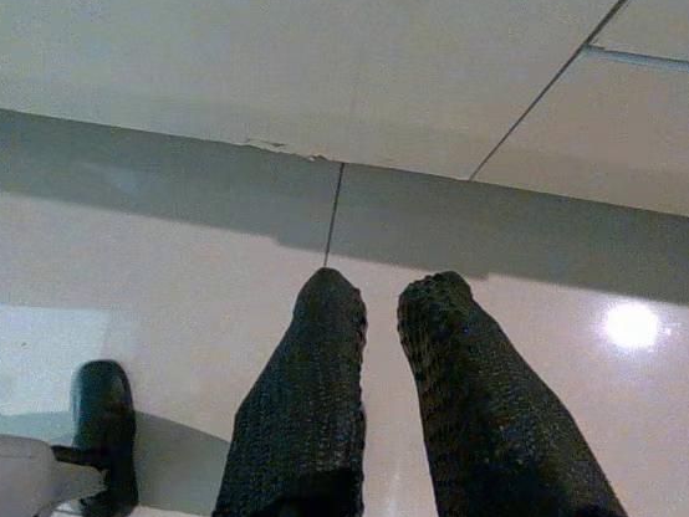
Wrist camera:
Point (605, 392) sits 651 millimeters from the camera.
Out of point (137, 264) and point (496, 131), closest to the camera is point (496, 131).
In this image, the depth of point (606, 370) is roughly 655 millimeters.
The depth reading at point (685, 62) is 323 millimeters.
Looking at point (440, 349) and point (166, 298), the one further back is point (166, 298).
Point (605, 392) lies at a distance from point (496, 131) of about 402 millimeters.
